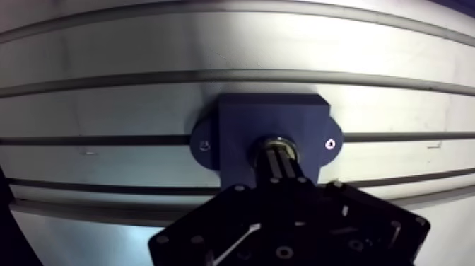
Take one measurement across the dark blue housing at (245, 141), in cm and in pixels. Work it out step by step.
True span ≈ 11.8 cm
Opposite edges: (189, 141), (342, 141)
Span in the image = 342 - 189 = 153 px
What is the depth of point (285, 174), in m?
0.146
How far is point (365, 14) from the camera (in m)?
0.170
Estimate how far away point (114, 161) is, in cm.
21.7
